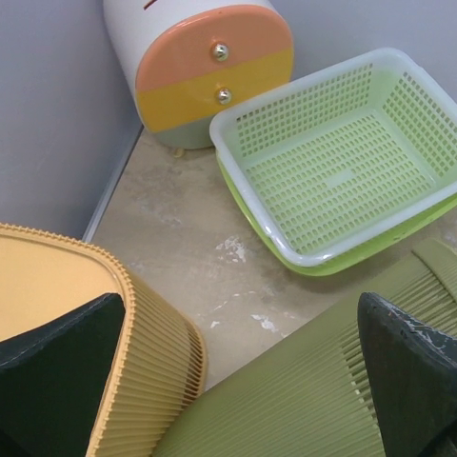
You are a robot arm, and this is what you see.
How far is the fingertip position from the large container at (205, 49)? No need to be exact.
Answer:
Approximately 17 inches
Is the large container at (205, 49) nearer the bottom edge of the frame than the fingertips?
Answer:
No
